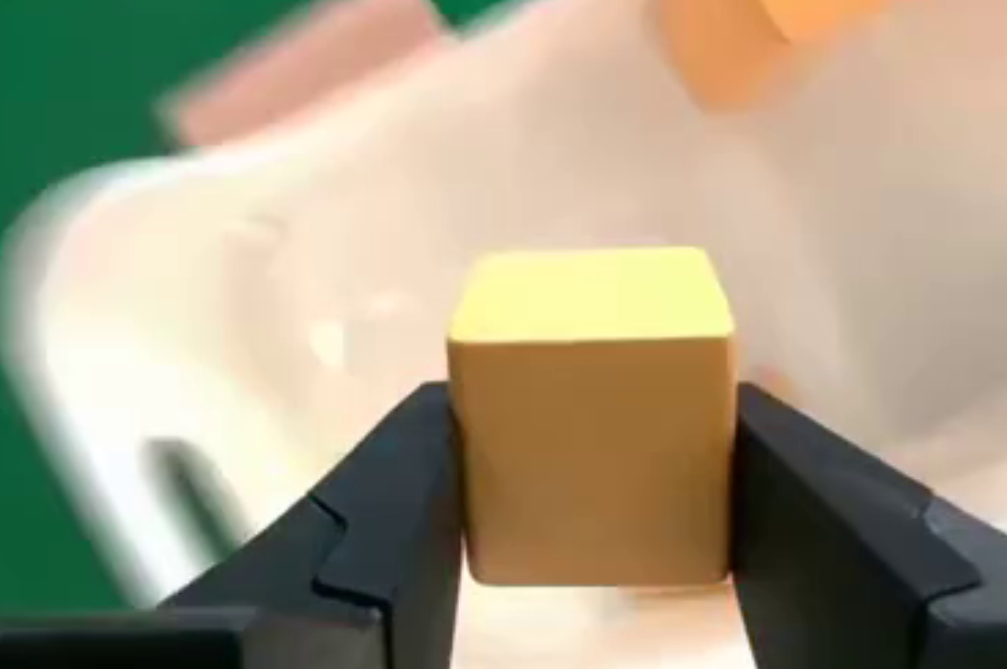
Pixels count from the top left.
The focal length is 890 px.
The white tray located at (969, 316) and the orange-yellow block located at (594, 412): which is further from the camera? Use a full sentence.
Comparing how far the white tray located at (969, 316) and the orange-yellow block located at (594, 412) are from the camera, the farther is the white tray.
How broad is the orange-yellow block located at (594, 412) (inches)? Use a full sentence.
The true width of the orange-yellow block located at (594, 412) is 1.1 in.
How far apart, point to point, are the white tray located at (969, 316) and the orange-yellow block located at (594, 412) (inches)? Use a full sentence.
distance from the white tray located at (969, 316) to the orange-yellow block located at (594, 412) is roughly 6.7 in
